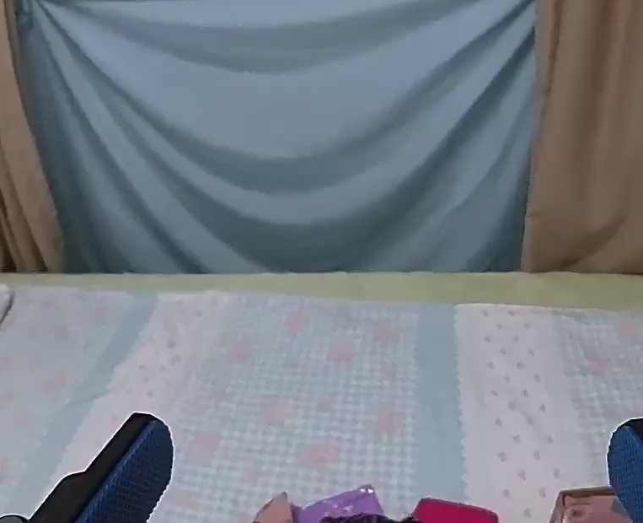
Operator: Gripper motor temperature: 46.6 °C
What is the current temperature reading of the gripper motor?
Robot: The gripper motor temperature is 46.6 °C.
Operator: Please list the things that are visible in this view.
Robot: A patterned cover on a flat surface, a hanging blue cloth, brown curtains, several small items at the bottom edge and two gripper fingers are visible.
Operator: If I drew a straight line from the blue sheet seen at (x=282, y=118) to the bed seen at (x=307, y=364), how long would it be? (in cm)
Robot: I'd say 56.7 centimetres.
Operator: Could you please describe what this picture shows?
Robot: The picture shows a robot gripper's view of what appears to be a bed with a pastel patterned cover, with draped cloth and curtains behind it and a few small colourful items at the bottom edge.
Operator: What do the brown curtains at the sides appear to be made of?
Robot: They appear to be made of fabric.
